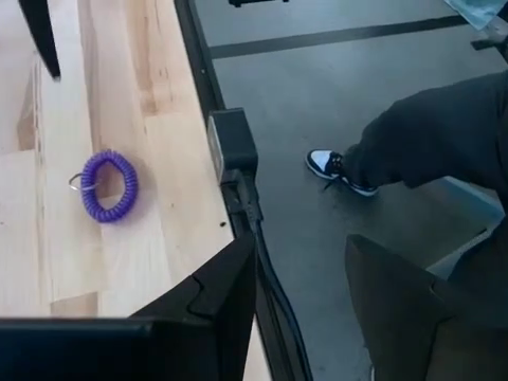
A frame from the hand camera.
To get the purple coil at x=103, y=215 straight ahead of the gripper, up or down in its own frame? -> It's down.
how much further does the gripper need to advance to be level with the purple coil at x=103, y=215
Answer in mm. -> About 135 millimeters, forward only.
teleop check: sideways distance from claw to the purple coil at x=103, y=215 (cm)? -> It's 13.4 centimeters to the left.
